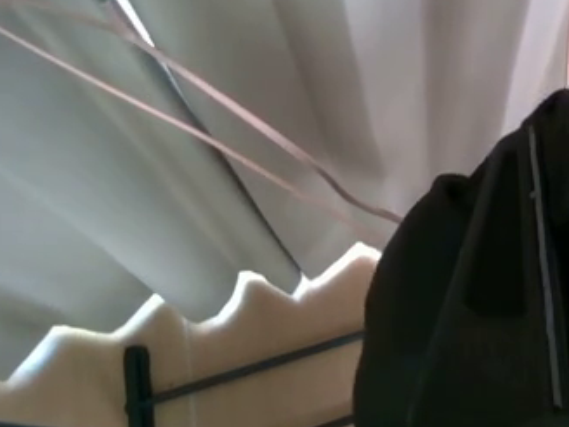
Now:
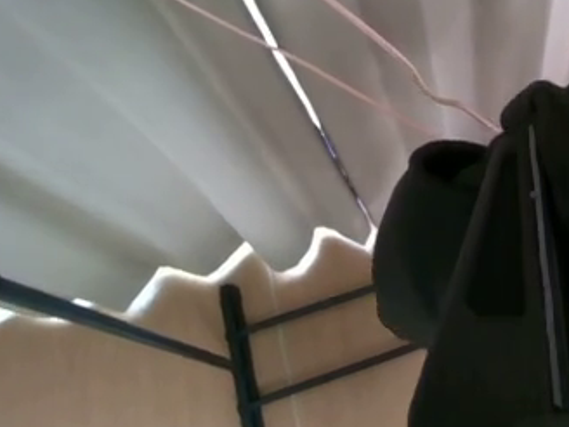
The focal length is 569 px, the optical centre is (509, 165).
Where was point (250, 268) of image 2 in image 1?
[162, 320]
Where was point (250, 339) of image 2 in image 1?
[155, 410]
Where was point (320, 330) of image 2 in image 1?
[238, 401]
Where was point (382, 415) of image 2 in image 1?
out of view
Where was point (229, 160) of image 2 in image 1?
[137, 217]
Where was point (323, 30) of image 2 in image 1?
[249, 84]
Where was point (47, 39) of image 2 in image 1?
out of view
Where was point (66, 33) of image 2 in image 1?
out of view
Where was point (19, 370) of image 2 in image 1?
out of view
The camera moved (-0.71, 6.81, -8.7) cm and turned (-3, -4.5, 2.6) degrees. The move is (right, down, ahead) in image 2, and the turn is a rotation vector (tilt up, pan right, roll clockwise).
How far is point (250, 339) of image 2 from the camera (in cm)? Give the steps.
In image 1: (155, 410)
Lens distortion: too large to triangulate
Estimated depth ≈ 133.1 cm
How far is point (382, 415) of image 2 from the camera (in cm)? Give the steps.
In image 1: out of view, so can't triangulate
Estimated depth ≈ 127.6 cm
